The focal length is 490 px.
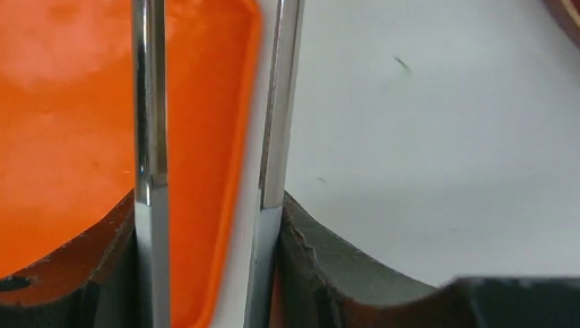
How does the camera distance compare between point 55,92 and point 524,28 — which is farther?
point 524,28

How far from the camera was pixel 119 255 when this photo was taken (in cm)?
8.7

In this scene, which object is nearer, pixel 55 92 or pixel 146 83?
pixel 146 83

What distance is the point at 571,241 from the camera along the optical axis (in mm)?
265

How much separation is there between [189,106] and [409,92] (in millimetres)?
105

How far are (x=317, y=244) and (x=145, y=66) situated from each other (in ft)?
0.16

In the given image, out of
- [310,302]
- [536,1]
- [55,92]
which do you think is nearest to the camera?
[310,302]

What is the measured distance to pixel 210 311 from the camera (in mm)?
246

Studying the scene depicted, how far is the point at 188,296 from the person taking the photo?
0.803ft

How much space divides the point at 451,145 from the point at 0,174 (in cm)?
22.2

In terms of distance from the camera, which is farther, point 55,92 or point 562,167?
point 562,167

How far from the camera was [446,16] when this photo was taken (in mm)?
238

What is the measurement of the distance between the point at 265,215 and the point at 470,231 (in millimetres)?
170

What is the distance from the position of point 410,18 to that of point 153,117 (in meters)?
0.17

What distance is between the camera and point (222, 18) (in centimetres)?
22.3

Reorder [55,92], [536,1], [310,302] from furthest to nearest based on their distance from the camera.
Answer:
[536,1] → [55,92] → [310,302]

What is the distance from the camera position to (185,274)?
24.3 cm

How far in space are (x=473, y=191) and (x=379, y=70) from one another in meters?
0.07

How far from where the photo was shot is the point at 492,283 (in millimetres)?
37

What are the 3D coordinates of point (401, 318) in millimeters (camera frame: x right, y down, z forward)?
(10, 14, 46)

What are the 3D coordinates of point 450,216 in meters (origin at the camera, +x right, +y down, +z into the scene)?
(0.077, 0.025, 0.256)

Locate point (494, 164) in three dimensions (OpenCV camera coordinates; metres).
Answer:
(0.097, 0.000, 0.253)

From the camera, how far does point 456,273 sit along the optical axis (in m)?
0.26
